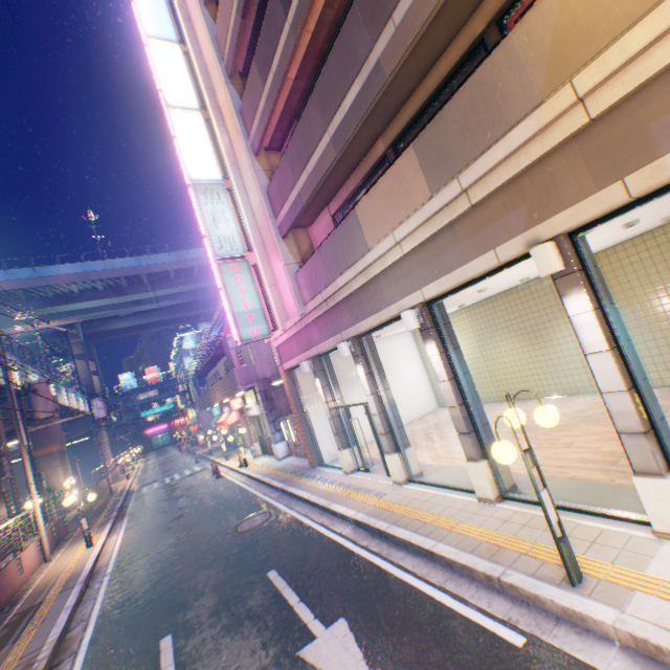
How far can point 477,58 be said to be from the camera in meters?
6.38

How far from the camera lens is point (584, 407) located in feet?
33.6

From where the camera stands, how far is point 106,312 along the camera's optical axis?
50469mm

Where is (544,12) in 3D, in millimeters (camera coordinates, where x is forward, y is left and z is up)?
(4035, -2528, 3890)

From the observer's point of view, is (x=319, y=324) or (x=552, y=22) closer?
(x=552, y=22)

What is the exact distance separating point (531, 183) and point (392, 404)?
21.2 feet

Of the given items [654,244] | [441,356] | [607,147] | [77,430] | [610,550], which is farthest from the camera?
[77,430]

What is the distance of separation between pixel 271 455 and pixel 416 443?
10.3 m

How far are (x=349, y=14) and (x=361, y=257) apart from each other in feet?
15.4

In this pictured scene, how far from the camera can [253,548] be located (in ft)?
28.8

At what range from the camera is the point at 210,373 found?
103ft

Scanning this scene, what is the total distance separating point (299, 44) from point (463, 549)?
37.8ft

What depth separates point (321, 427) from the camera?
1450 cm

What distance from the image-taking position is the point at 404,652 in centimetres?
427

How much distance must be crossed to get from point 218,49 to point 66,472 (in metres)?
30.0

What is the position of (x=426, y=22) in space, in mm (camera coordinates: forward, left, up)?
(5387, -1473, 5025)

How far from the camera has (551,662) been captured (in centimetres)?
357

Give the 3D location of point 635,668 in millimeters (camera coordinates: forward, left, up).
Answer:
(3240, -2911, -3225)

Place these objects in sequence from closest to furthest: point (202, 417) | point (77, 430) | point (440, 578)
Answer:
point (440, 578), point (202, 417), point (77, 430)

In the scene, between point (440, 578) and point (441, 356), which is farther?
point (441, 356)

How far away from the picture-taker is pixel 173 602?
7422 mm

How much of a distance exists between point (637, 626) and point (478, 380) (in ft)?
40.2

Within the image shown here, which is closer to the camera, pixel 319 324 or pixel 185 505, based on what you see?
pixel 319 324
